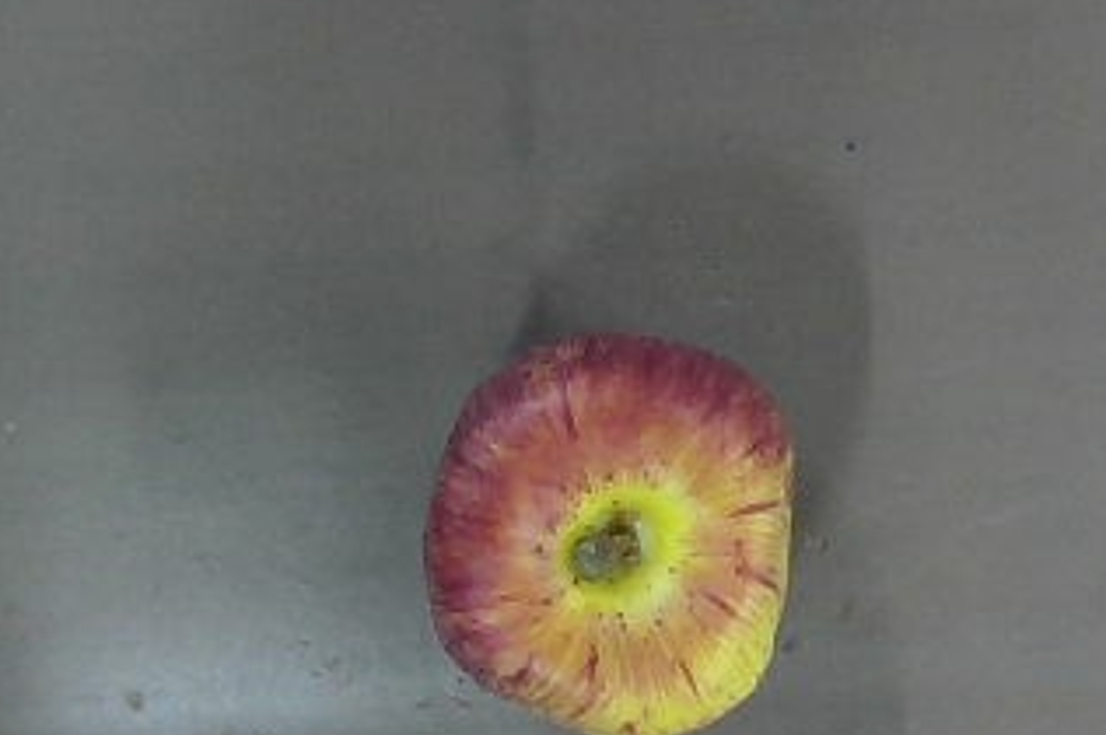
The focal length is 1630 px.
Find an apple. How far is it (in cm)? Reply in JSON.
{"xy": [610, 509], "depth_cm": 26.6}
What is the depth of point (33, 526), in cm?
32.6
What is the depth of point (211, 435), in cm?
32.3
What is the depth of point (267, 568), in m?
0.33
